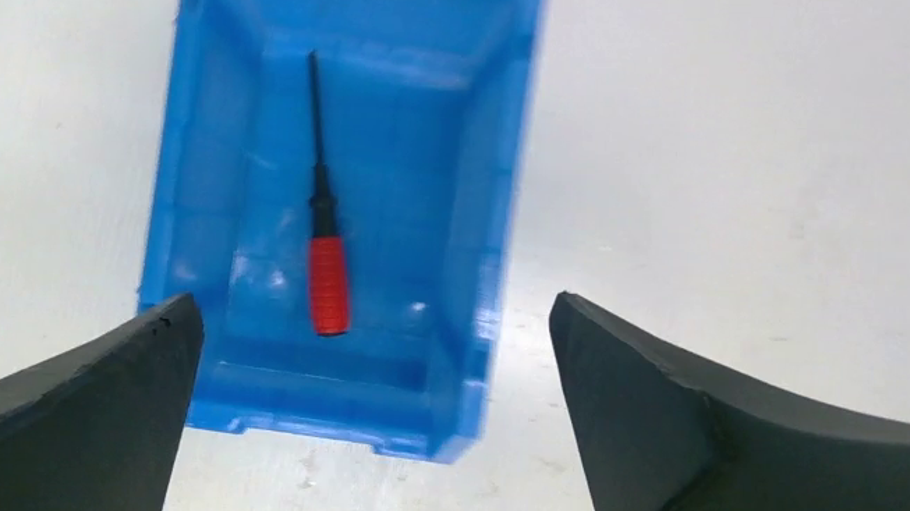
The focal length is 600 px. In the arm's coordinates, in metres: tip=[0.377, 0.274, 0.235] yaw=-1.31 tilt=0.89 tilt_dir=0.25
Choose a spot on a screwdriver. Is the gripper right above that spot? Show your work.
Screwdriver: pixel (328, 258)
Going straight down, the gripper lands at: (378, 268)
Gap right in the picture ≈ -0.028 m
Gap up in the picture ≈ 0.007 m
Picture right, in the arm's axes = (cos(yaw), sin(yaw)) = (cos(-1.31), sin(-1.31)) = (0.258, -0.966)
Picture up, in the arm's axes = (-sin(yaw), cos(yaw)) = (0.966, 0.258)
Move = gap right * picture right + gap up * picture up = -0.028 * (0.258, -0.966) + 0.007 * (0.966, 0.258) = (0.000, 0.029) m
Goal = tip + move = (0.377, 0.274) + (0.000, 0.029) = (0.377, 0.303) m
Distance to move = sqrt(0.000^2 + 0.029^2) = 0.029 m
Lined up (within 0.02 m)? 0.029 >= 0.02, so no
